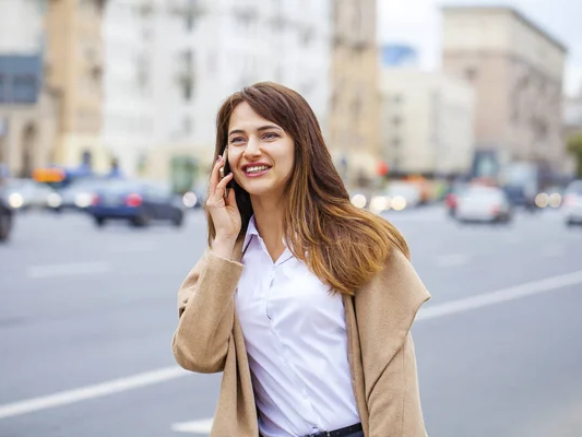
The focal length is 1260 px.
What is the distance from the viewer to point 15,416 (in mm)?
7737

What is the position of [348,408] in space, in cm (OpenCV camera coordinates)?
(14, 46, 310)

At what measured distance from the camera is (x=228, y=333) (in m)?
3.10

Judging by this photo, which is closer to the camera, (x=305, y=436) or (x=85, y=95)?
(x=305, y=436)

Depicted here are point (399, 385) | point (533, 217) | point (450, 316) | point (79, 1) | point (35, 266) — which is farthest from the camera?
point (79, 1)

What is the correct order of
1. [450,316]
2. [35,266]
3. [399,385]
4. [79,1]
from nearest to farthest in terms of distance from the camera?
[399,385] < [450,316] < [35,266] < [79,1]

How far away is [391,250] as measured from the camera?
3083 mm

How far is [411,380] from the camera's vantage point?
3024 millimetres

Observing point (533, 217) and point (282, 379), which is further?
point (533, 217)

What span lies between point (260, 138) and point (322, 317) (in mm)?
496

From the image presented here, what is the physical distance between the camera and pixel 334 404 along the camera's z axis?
3089 millimetres

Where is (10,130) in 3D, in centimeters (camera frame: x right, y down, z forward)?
(-1639, -513, 7359)

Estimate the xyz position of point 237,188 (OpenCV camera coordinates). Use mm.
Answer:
(-143, -80, 3380)

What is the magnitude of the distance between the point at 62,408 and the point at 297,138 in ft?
17.3

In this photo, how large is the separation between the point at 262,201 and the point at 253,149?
16cm

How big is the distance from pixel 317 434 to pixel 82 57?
77466 mm

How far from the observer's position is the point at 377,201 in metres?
68.3

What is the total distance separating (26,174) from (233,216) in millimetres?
73913

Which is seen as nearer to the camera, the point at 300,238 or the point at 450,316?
the point at 300,238

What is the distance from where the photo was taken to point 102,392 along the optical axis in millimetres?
8636

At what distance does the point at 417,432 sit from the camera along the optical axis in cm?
301

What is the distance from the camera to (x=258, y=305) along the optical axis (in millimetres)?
3120

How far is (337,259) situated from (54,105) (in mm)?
76363
